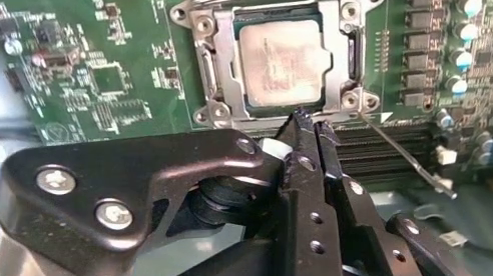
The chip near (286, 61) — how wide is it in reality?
It measures about 4.4 centimetres.

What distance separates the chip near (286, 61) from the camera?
Approximately 19.7 centimetres.

